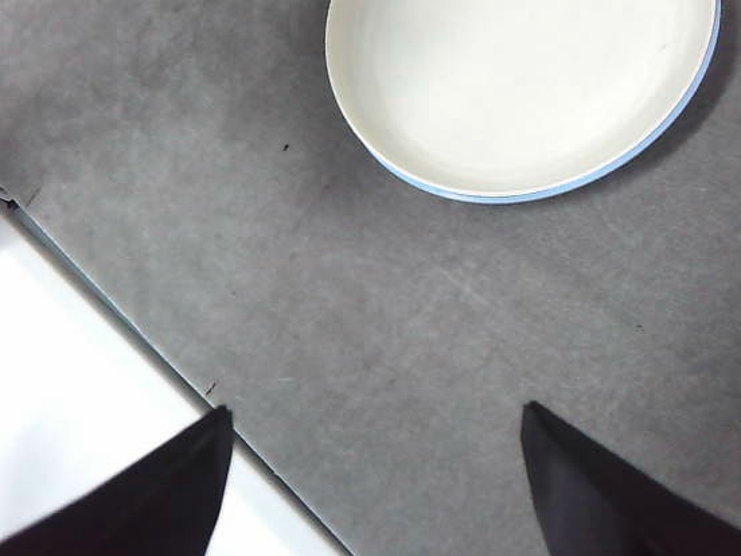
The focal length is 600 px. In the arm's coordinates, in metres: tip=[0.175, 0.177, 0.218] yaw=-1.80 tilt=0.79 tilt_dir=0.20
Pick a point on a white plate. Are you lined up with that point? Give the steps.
White plate: pixel (518, 65)
Spot straight below the gripper: (528, 461)
Error right in the image ≈ 0.013 m
Error up in the image ≈ 0.212 m
Image right, in the arm's axes = (cos(yaw), sin(yaw)) = (cos(-1.80), sin(-1.80)) = (-0.227, -0.974)
Image up, in the arm's axes = (-sin(yaw), cos(yaw)) = (0.974, -0.227)
Move = error right × image right + error up × image up = 0.013 × (-0.227, -0.974) + 0.212 × (0.974, -0.227) = (0.204, -0.061) m
New position = tip + move = (0.175, 0.177) + (0.204, -0.061) = (0.379, 0.116) m
Length of the move = √(0.204² + (-0.061)²) = 0.213 m
Lined up (within 0.02 m)? 0.213 ≥ 0.02, so no
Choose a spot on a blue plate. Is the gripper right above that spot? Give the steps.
Blue plate: pixel (566, 185)
Spot straight below the gripper: (528, 461)
Error right in the image ≈ 0.032 m
Error up in the image ≈ 0.132 m
Image right, in the arm's axes = (cos(yaw), sin(yaw)) = (cos(-1.80), sin(-1.80)) = (-0.227, -0.974)
Image up, in the arm's axes = (-sin(yaw), cos(yaw)) = (0.974, -0.227)
Move = error right × image right + error up × image up = 0.032 × (-0.227, -0.974) + 0.132 × (0.974, -0.227) = (0.121, -0.061) m
New position = tip + move = (0.175, 0.177) + (0.121, -0.061) = (0.296, 0.116) m
Length of the move = √(0.121² + (-0.061)²) = 0.136 m
Lined up (within 0.02 m)? 0.136 ≥ 0.02, so no
